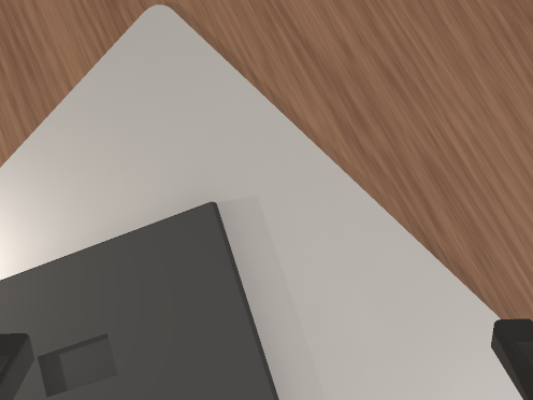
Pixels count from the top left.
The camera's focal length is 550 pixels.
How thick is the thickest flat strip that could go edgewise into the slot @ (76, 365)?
2 cm
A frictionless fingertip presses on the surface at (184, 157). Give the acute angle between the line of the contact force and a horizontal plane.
90°
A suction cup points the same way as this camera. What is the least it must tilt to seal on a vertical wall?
77°
